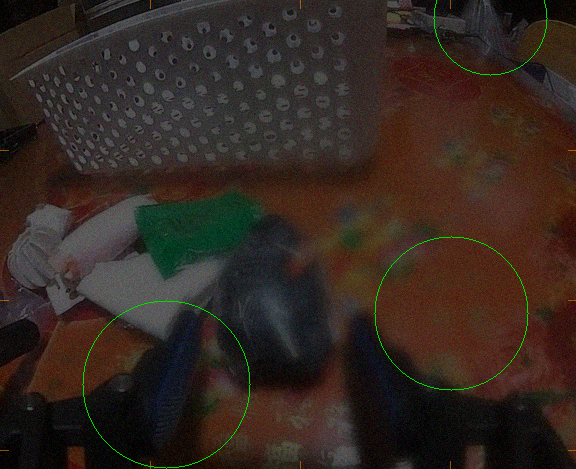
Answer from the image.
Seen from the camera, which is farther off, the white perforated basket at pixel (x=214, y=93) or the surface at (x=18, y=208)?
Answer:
the surface at (x=18, y=208)
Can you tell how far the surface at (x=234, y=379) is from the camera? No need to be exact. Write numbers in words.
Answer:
one hundred thirty-four millimetres
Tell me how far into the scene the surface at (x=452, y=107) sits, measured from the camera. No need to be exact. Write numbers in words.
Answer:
two hundred eighty-nine millimetres
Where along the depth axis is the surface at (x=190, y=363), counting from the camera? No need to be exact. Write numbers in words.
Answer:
one hundred three millimetres
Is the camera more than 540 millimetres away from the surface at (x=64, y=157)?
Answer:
no
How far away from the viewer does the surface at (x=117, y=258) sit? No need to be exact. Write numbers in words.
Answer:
one hundred seventy-nine millimetres
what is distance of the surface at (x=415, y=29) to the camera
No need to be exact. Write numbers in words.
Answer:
five hundred fourteen millimetres
